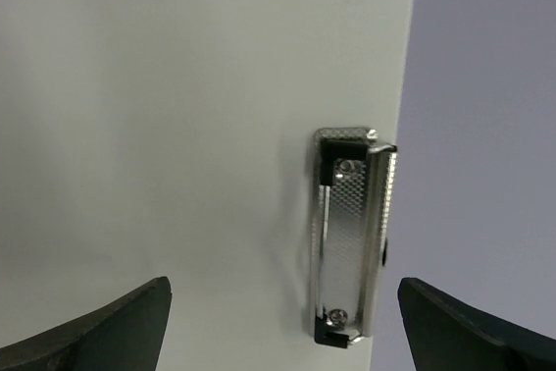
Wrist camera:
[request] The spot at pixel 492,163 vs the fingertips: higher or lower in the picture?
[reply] higher
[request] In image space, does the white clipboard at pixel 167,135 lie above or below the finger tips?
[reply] above
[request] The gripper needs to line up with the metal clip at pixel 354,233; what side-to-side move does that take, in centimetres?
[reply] 2.8 centimetres right
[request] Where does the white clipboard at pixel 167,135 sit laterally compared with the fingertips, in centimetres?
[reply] 3.9 centimetres left
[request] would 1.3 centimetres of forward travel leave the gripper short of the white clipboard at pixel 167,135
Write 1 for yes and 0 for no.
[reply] 1
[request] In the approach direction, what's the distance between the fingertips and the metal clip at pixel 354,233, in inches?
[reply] 0.7 inches
